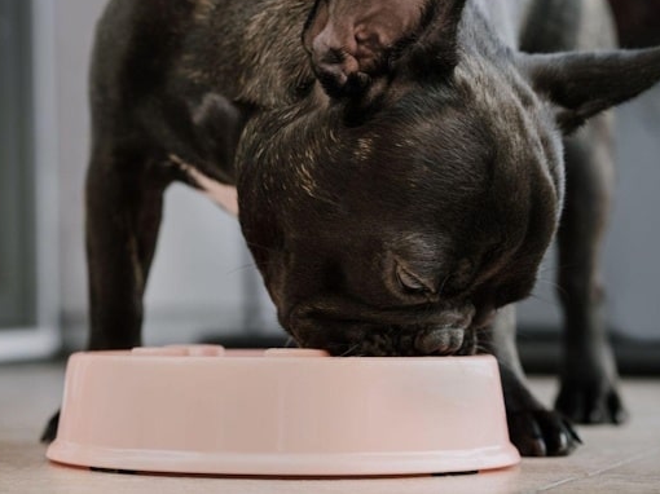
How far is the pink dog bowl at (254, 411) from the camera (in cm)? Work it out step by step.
Opposite edges: (60, 405), (504, 417)
True span: about 17.7 cm
Span in the image = sqrt((504 - 60)^2 + (417 - 405)^2) = 444 px
Focal length: about 1830 px
Depth = focal length * true span / span in the image = 1830 * 17.7 / 444 = 73.0 cm
